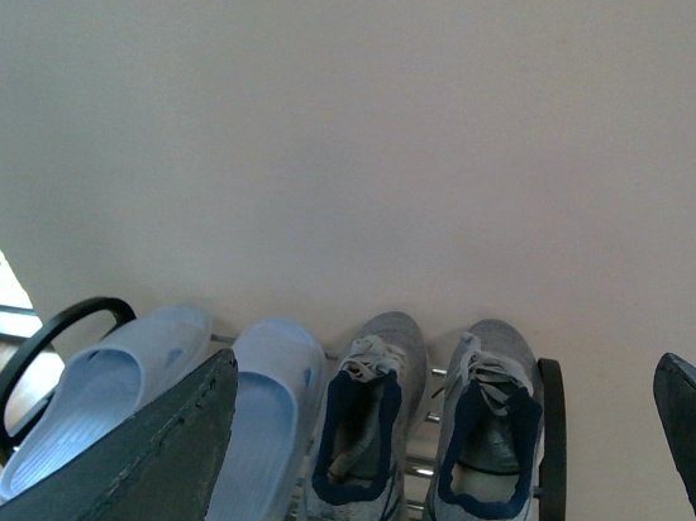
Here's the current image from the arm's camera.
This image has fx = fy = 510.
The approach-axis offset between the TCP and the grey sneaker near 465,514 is 105 millimetres.
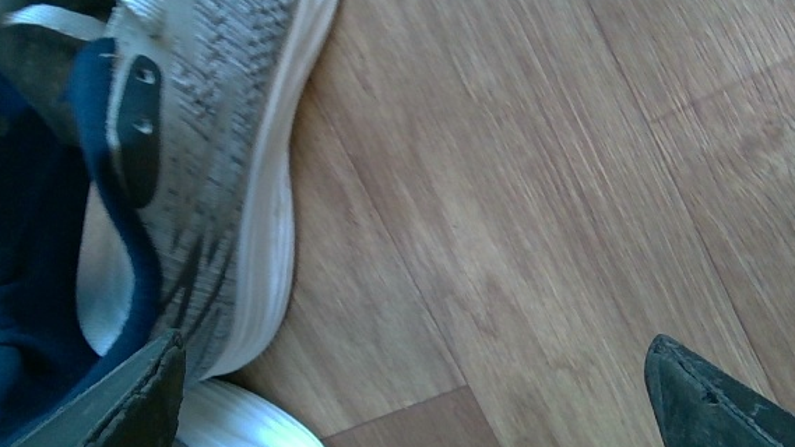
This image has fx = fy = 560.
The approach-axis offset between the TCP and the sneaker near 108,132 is 46 millimetres.
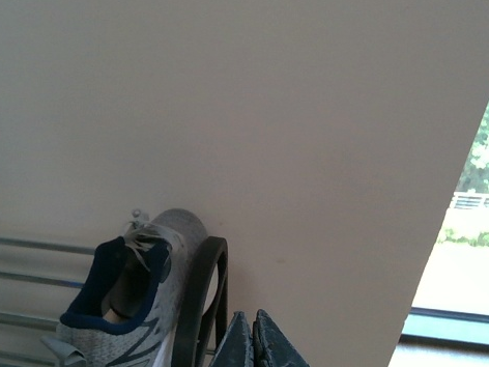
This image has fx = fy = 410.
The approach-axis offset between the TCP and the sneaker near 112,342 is 109 millimetres.
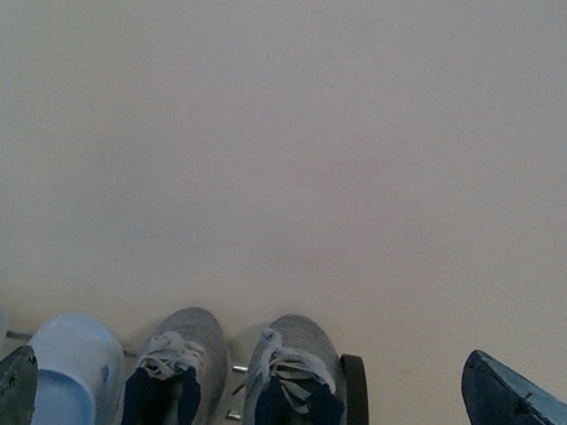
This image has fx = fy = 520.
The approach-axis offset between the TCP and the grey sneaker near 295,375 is 201 millimetres.
